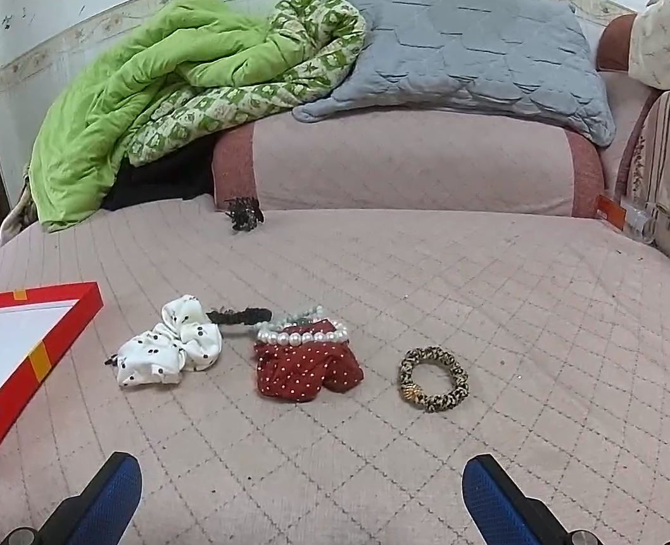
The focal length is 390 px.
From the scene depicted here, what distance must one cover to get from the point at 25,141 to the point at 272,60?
0.974m

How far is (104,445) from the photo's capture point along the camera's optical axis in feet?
0.699

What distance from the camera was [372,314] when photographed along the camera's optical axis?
0.367 metres

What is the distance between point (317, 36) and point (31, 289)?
2.151 feet

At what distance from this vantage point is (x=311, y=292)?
1.334 ft

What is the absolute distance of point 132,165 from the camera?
2.466 ft

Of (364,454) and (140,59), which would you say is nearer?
(364,454)

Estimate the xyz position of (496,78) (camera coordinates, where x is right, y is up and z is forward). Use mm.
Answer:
(315, 392, 651)

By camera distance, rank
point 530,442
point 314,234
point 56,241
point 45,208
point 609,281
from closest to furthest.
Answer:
point 530,442 < point 609,281 < point 314,234 < point 56,241 < point 45,208

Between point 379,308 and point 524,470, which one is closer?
point 524,470

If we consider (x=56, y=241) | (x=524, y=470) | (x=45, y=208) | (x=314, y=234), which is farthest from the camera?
(x=45, y=208)

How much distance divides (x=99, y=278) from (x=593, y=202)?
888mm

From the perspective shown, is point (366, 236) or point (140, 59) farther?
point (140, 59)

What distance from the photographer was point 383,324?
35.1cm

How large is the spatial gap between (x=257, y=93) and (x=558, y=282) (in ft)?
1.986

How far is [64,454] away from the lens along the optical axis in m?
0.200

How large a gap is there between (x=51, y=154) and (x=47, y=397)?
0.691 meters

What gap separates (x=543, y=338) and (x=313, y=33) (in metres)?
0.674

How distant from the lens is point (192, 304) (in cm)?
30.0

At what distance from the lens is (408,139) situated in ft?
2.242

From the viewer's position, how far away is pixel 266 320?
0.345 metres

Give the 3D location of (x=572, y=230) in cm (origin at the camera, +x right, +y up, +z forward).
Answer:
(41.2, 9.0, 58.6)

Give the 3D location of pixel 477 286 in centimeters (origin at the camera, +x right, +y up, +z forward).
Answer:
(15.8, -1.1, 41.4)
